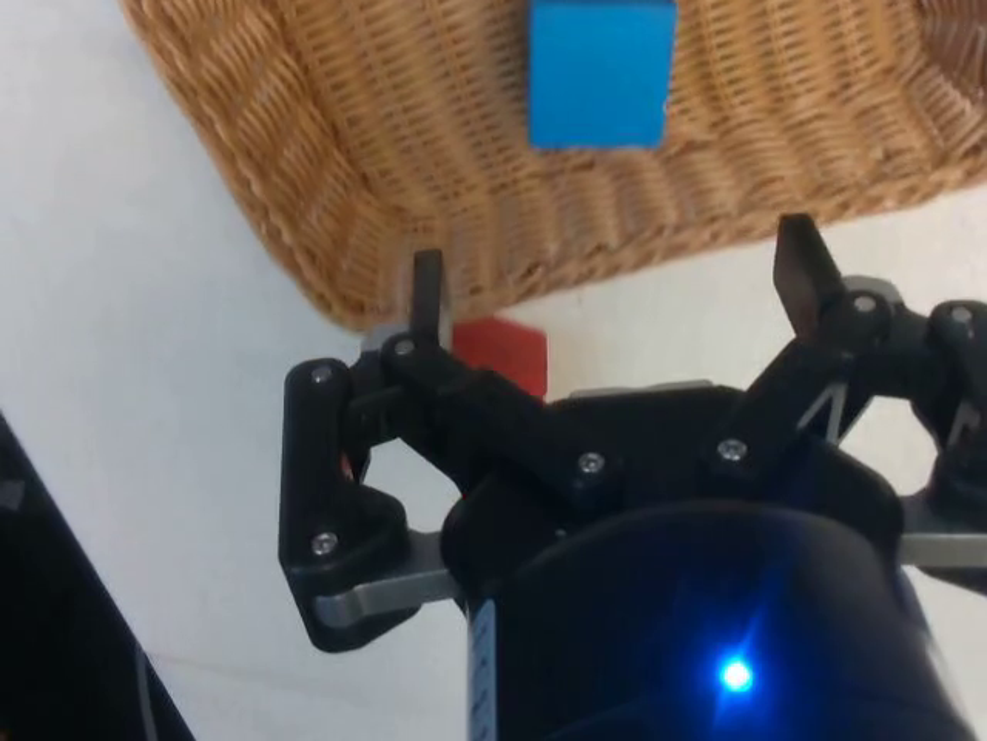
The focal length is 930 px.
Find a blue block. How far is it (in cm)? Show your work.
Location: (602, 53)
Edges: (531, 74), (670, 74)
Span in pixels = 670 − 531 = 139 px
Real span ≈ 4.7 cm
Distance from the camera = focal length × real span / span in pixels = 930 × 4.7 / 139 = 31.4 cm
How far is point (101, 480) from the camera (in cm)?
56.2
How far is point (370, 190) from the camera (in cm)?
42.0
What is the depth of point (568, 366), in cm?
49.3
